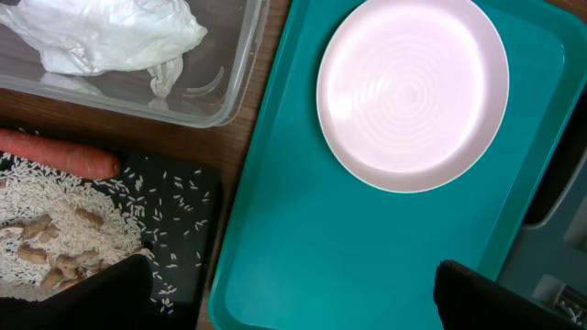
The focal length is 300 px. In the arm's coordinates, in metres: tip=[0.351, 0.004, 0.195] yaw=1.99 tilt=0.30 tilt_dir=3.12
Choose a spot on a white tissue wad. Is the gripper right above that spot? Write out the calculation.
White tissue wad: pixel (94, 37)
Where the gripper would land: (266, 163)
Error right in the picture ≈ -0.128 m
Error up in the picture ≈ 0.103 m
Picture right, in the arm's axes = (cos(yaw), sin(yaw)) = (cos(1.99), sin(1.99)) = (-0.407, 0.913)
Picture up, in the arm's axes = (-sin(yaw), cos(yaw)) = (-0.913, -0.407)
Move = error right · picture right + error up · picture up = -0.128 · (-0.407, 0.913) + 0.103 · (-0.913, -0.407) = (-0.042, -0.159) m
Goal = tip + move = (0.351, 0.004) + (-0.042, -0.159) = (0.309, -0.155) m
Distance to move = √((-0.042)² + (-0.159)²) = 0.164 m
Lined up (within 0.02 m)? 0.164 ≥ 0.02, so no
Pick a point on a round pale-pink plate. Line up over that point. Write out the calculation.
Round pale-pink plate: pixel (415, 73)
Where the gripper would land: (266, 163)
Error right in the picture ≈ 0.142 m
Error up in the picture ≈ 0.088 m
Picture right, in the arm's axes = (cos(yaw), sin(yaw)) = (cos(1.99), sin(1.99)) = (-0.407, 0.913)
Picture up, in the arm's axes = (-sin(yaw), cos(yaw)) = (-0.913, -0.407)
Move = error right · picture right + error up · picture up = 0.142 · (-0.407, 0.913) + 0.088 · (-0.913, -0.407) = (-0.138, 0.094) m
Goal = tip + move = (0.351, 0.004) + (-0.138, 0.094) = (0.213, 0.098) m
Distance to move = √((-0.138)² + 0.094²) = 0.167 m
Lined up to begin with (within 0.02 m)? 0.167 ≥ 0.02, so no
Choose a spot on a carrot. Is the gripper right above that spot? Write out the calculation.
Carrot: pixel (86, 161)
Where the gripper would land: (266, 163)
Error right in the picture ≈ -0.150 m
Error up in the picture ≈ 0.008 m
Picture right, in the arm's axes = (cos(yaw), sin(yaw)) = (cos(1.99), sin(1.99)) = (-0.407, 0.913)
Picture up, in the arm's axes = (-sin(yaw), cos(yaw)) = (-0.913, -0.407)
Move = error right · picture right + error up · picture up = -0.150 · (-0.407, 0.913) + 0.008 · (-0.913, -0.407) = (0.054, -0.140) m
Goal = tip + move = (0.351, 0.004) + (0.054, -0.140) = (0.405, -0.136) m
Distance to move = √(0.054² + (-0.140)²) = 0.150 m
Lined up (within 0.02 m)? 0.150 ≥ 0.02, so no
